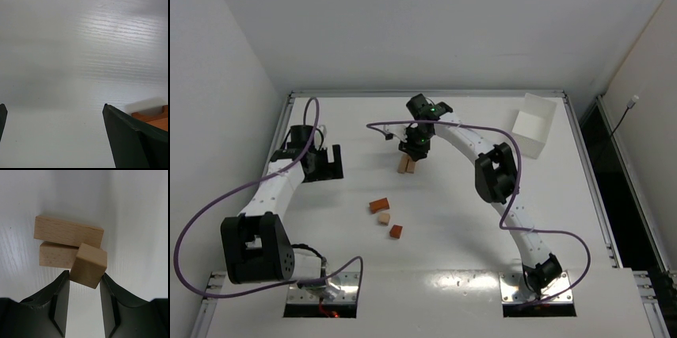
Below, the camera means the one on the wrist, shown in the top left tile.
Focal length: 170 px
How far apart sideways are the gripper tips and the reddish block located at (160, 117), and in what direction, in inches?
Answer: right: 5.8
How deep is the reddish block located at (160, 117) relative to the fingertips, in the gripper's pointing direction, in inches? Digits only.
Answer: 1.4
